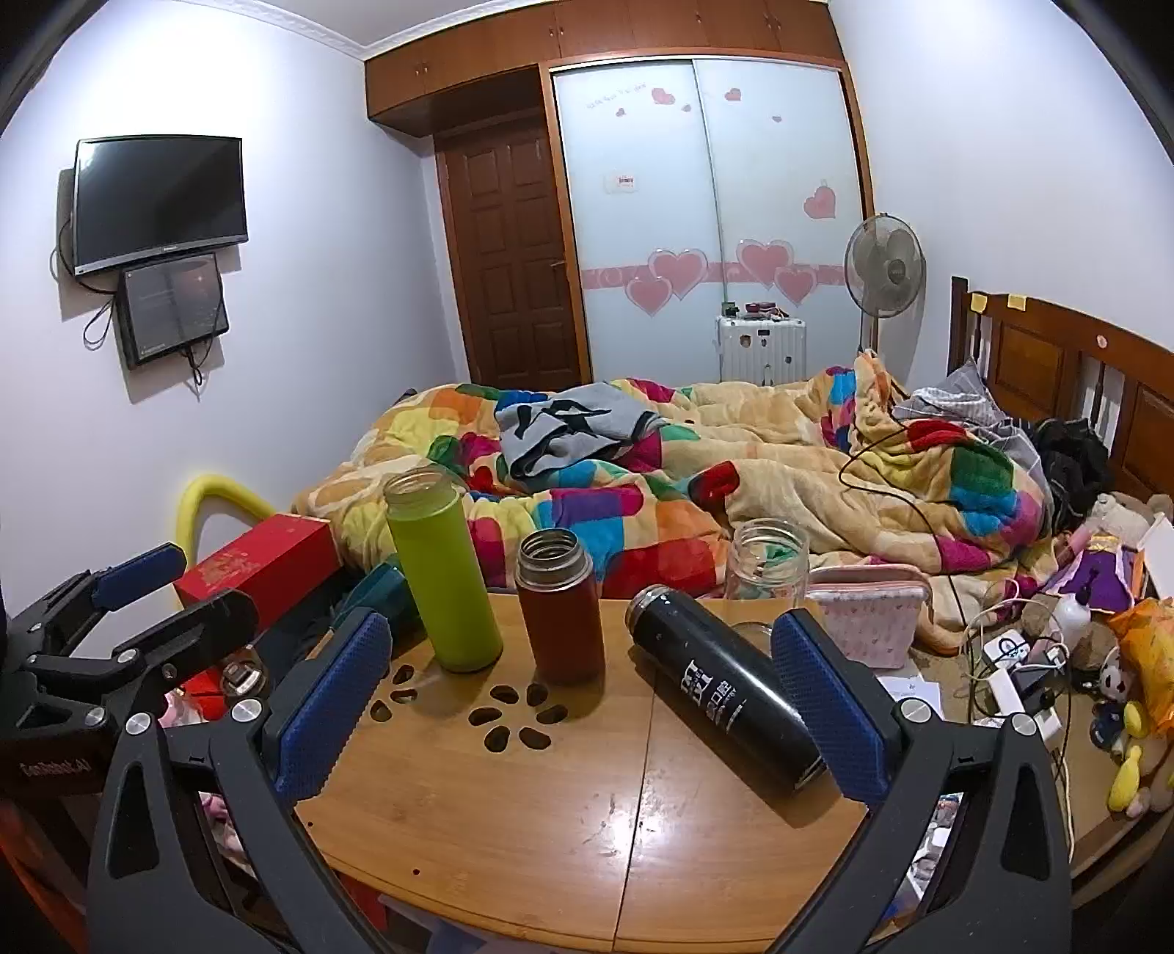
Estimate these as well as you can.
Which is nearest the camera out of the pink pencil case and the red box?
the pink pencil case

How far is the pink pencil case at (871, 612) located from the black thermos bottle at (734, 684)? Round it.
0.33 meters

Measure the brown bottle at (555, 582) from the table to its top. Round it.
0.13 meters

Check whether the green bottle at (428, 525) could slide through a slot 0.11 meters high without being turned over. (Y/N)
N

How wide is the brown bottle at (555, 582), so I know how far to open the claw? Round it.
0.06 meters

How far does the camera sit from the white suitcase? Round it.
1.67 meters

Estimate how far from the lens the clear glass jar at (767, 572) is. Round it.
0.32 meters

